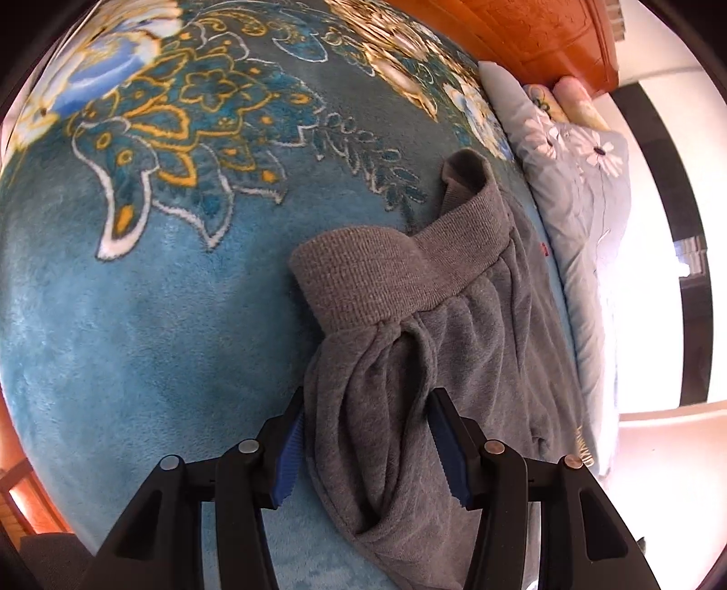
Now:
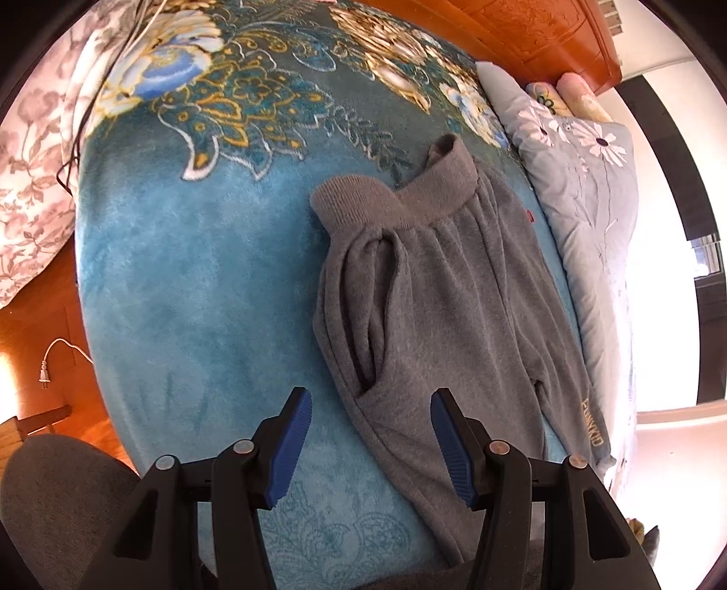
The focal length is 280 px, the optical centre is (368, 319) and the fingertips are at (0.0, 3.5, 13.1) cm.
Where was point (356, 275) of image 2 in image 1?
[361, 414]
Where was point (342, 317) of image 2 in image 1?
[344, 467]
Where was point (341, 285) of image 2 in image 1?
[342, 429]
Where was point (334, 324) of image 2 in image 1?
[331, 475]
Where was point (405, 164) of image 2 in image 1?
[418, 196]
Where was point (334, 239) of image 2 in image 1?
[328, 353]
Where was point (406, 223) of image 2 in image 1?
[433, 298]
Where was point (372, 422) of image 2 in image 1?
[375, 552]
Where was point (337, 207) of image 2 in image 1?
[334, 291]
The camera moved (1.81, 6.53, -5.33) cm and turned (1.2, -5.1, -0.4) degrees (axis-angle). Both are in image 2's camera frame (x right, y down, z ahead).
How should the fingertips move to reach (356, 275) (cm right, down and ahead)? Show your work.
In image 1: (361, 414)
Lens distortion: small
Without the rotation = (361, 414) rotated by (-1.2, 5.1, 0.4) degrees = (385, 421)
Shift in y = 421 − 275 = 146 px
Pixels from centre = 421 − 319 = 102 px
Depth = (focal length × move down − pixels from centre × move ahead) ÷ shift = (280 × 6.53 − 102 × (-5.33)) ÷ 146 = (1828.4 − (-543.66)) ÷ 146 = 2372.06 ÷ 146 = 16.2 cm
Right of the camera = (x − centre x) × depth ÷ focal length = (356 − 368) × 16.2 ÷ 280 = -0.7 cm
Down from the camera = (y − centre y) × depth ÷ focal length = (275 − 319) × 16.2 ÷ 280 = -2.5 cm
From the fingertips = (right, down, depth) − fingertips = (-0.7, -2.5, 16.2) − (0.0, 3.5, 13.1) = (-0.7, -6.0, 3.1) cm
Between the fingers? no
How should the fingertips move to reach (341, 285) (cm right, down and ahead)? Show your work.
In image 1: (342, 429)
Lens distortion: small
Without the rotation = (342, 429) rotated by (-1.2, 5.1, 0.4) degrees = (366, 435)
Shift in y = 435 − 285 = 150 px
Pixels from centre = 435 − 319 = 116 px
Depth = (focal length × move down − pixels from centre × move ahead) ÷ shift = (280 × 6.53 − 116 × (-5.33)) ÷ 150 = (1828.4 − (-618.28)) ÷ 150 = 2446.68 ÷ 150 = 16.3 cm
Right of the camera = (x − centre x) × depth ÷ focal length = (341 − 368) × 16.3 ÷ 280 = -1.6 cm
Down from the camera = (y − centre y) × depth ÷ focal length = (285 − 319) × 16.3 ÷ 280 = -2.0 cm
From the fingertips = (right, down, depth) − fingertips = (-1.6, -2.0, 16.3) − (0.0, 3.5, 13.1) = (-1.6, -5.5, 3.2) cm
Between the fingers? no
